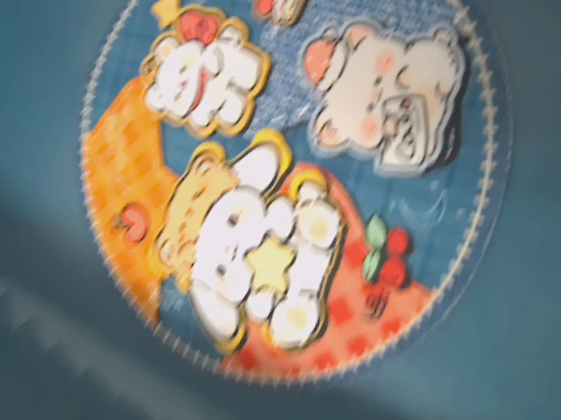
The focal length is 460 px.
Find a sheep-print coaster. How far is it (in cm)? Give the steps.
Location: (297, 114)
Edge pixels: (96, 237), (494, 41)
Apparent span = sqrt((494 - 96)^2 + (237 - 41)^2) = 444 px
Real span ≈ 18.4 cm
Depth = focal length * real span / apparent span = 460 * 18.4 / 444 = 19.1 cm
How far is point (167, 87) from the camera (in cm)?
20.0
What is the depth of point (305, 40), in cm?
17.6
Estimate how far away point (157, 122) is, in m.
0.203
